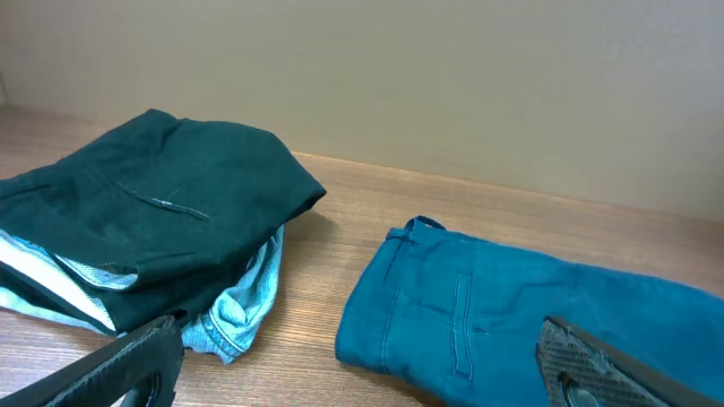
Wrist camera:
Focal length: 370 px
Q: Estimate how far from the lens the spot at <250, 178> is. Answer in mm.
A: Roughly 349 millimeters
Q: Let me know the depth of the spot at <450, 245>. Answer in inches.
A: Roughly 16.0 inches
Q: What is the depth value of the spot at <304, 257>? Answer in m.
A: Roughly 0.386 meters
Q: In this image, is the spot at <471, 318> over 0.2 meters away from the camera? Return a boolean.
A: True
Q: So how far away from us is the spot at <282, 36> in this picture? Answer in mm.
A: Roughly 528 millimeters
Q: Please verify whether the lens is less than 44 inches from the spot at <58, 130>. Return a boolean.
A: True
